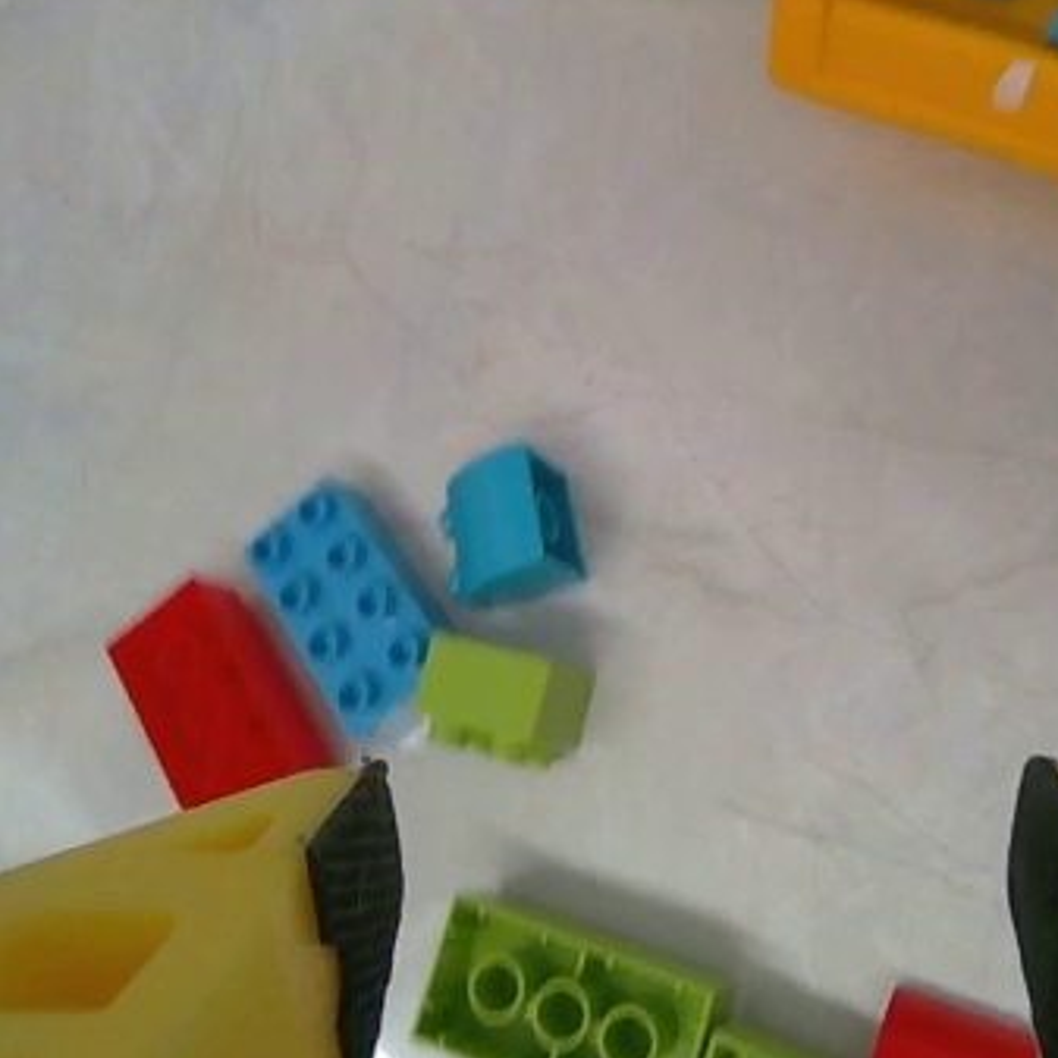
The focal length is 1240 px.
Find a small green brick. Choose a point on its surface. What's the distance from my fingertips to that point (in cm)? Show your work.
Where the fingertips would meet: pixel (702, 830), depth ≈ 9.3 cm
Small green brick: pixel (513, 704), depth ≈ 28.1 cm
Ahead = object depth − fingertip depth = 28.1 − 9.3 = 18.8 cm
Right of the fingertips ≈ -4.0 cm
Down from the fingertips ≈ 4.2 cm
Distance = √(ahead² + right² + down²) = √(18.8² + (-4.0)² + 4.2²) = 19.7 cm
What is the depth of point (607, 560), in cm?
32.1
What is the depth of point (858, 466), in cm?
31.2
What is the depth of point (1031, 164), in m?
0.30
